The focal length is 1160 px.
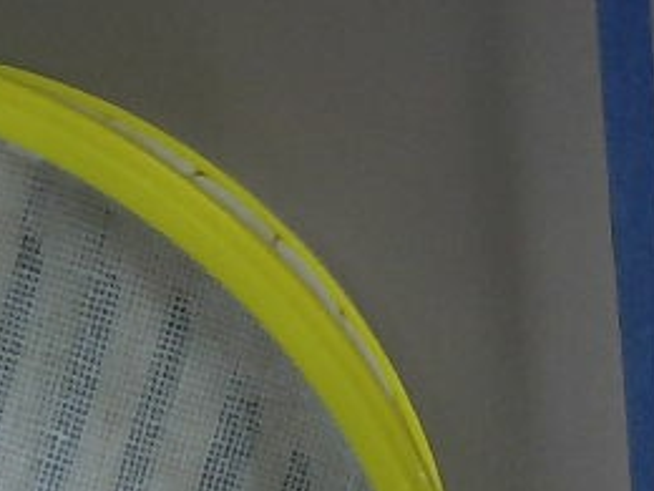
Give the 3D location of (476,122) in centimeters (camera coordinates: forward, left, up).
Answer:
(20.4, -2.6, 2.1)

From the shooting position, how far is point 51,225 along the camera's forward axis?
196 mm

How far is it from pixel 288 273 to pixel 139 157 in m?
0.027

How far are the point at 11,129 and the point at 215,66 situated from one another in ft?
0.158

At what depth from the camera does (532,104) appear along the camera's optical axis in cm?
20.4

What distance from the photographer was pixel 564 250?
0.207m

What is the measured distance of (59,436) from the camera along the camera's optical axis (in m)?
0.201

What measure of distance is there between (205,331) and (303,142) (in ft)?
0.124

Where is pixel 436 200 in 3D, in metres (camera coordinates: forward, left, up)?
(0.206, -0.019, 0.008)

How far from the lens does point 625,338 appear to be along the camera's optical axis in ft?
0.683

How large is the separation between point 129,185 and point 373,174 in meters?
0.055

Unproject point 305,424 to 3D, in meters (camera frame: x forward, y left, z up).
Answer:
(0.195, 0.004, -0.030)

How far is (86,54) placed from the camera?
204 mm

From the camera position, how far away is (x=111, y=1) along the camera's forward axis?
0.666ft

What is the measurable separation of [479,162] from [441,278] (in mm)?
21

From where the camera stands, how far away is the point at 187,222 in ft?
0.541

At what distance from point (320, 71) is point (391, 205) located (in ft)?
0.086

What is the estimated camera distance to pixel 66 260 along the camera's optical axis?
19.6cm
